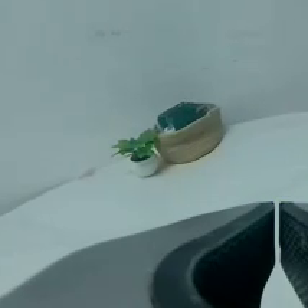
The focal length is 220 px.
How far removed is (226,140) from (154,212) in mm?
273

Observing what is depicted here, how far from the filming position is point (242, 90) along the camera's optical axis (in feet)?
2.27

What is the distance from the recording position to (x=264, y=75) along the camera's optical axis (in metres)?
0.70

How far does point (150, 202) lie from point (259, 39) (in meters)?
0.65

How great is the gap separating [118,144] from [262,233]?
1.446ft

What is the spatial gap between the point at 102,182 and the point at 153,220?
206 mm

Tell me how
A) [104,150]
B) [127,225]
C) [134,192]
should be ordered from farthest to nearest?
[104,150] → [134,192] → [127,225]

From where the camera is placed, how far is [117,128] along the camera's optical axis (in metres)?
0.60

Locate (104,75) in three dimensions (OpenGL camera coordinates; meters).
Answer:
(-0.129, 0.181, -0.552)

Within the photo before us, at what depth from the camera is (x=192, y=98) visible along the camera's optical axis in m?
0.64

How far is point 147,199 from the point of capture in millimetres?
456

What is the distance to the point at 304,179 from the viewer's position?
334 mm

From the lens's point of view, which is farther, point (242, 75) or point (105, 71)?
point (242, 75)

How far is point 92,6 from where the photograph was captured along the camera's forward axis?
0.49 m

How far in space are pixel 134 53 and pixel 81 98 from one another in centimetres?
16.8

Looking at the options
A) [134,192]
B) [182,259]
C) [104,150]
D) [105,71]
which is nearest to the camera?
[182,259]

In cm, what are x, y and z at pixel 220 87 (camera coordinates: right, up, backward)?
(20.1, 21.1, -66.1)

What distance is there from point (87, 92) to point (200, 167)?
319mm

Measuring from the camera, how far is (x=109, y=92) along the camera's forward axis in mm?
570

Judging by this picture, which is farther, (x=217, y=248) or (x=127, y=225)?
(x=127, y=225)

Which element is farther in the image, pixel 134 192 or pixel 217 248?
pixel 134 192

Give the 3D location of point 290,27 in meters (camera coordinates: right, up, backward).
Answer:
(0.519, 0.519, -0.670)

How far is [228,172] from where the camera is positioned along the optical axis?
444mm
